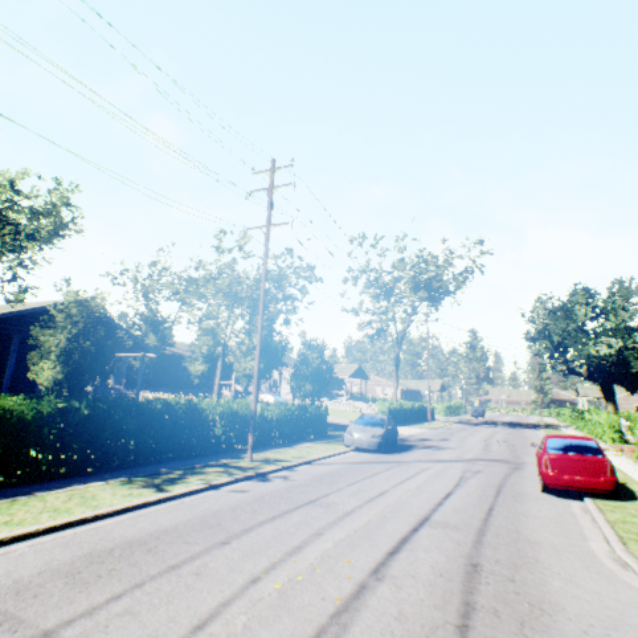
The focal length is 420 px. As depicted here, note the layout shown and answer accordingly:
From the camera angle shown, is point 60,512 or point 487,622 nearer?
point 487,622

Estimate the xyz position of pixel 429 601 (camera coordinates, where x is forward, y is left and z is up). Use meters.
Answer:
(5.78, -1.39, -3.57)

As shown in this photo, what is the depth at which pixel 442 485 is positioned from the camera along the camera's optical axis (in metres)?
13.6

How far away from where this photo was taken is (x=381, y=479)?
13899 millimetres

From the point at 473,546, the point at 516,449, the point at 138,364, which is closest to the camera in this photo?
the point at 473,546

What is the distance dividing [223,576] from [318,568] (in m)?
1.38

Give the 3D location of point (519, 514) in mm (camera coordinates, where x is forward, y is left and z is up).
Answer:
(10590, -4722, -4570)

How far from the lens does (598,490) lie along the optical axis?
12.1 m

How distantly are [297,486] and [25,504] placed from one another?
643cm

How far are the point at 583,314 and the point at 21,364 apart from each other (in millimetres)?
44912

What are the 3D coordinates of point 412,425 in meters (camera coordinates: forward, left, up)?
(41.27, -8.73, -9.91)

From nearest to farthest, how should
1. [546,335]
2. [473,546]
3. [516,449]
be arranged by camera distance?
[473,546], [516,449], [546,335]

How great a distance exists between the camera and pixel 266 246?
16.7m

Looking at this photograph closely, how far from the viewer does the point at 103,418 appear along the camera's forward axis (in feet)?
41.1

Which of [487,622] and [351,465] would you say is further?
[351,465]

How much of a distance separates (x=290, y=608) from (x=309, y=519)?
3.79 metres

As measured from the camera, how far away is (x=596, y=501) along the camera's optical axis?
12.0 meters

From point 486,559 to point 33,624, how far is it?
21.0 ft

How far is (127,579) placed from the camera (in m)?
5.93

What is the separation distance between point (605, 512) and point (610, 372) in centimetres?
3847

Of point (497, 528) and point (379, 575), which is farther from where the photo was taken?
point (497, 528)

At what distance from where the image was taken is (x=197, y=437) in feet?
52.0

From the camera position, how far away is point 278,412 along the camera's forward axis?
22076 mm
